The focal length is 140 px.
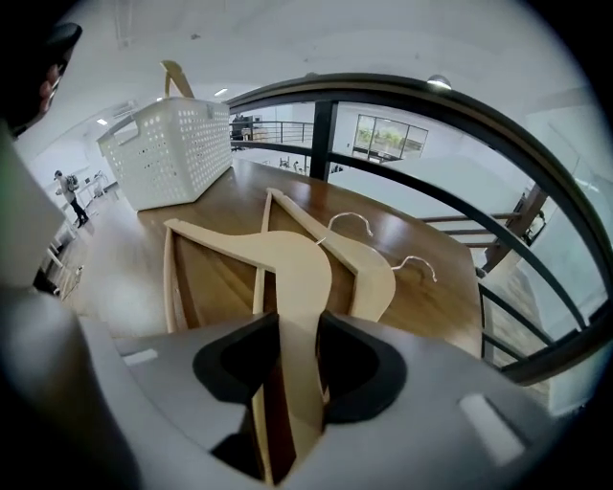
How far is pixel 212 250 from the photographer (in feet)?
0.538

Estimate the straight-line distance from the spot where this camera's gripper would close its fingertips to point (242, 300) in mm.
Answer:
62

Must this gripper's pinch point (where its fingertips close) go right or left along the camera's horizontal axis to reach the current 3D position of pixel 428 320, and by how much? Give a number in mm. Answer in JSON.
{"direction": "right", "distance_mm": 149}

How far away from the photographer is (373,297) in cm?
13.2

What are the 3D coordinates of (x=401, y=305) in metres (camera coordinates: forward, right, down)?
(0.136, 0.111, 0.071)

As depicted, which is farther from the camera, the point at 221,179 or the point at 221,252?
the point at 221,179

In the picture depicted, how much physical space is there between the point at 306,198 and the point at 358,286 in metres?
0.211

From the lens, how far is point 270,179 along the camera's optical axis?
0.369m

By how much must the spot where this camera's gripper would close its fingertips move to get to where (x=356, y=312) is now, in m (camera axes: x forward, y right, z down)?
(0.009, 0.055, 0.009)

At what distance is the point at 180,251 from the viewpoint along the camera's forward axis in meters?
0.175

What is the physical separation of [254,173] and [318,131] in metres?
0.239

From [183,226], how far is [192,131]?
8.27 inches

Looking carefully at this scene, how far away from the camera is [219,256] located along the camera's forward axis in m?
0.159

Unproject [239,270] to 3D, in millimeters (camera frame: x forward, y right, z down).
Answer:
(157, -71, 32)

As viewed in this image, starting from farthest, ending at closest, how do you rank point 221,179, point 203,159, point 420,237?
point 221,179 → point 203,159 → point 420,237

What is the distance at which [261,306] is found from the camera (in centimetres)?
13.3

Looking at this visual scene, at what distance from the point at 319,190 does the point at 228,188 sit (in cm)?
22.5

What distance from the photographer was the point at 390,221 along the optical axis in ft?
0.819

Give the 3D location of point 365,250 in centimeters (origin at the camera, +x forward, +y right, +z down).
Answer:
(17.8, 8.1, 1.0)

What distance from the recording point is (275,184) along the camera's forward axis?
1.134ft

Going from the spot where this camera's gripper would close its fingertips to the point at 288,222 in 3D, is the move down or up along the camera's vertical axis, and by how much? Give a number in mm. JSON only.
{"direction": "up", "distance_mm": 86}

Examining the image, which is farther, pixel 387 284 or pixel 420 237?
pixel 420 237

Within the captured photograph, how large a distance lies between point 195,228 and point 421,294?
1.035 feet

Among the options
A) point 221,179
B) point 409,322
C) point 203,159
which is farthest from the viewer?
point 221,179

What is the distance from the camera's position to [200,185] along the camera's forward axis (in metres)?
0.287

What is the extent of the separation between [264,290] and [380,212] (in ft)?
0.840

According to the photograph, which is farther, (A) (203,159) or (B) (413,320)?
(A) (203,159)
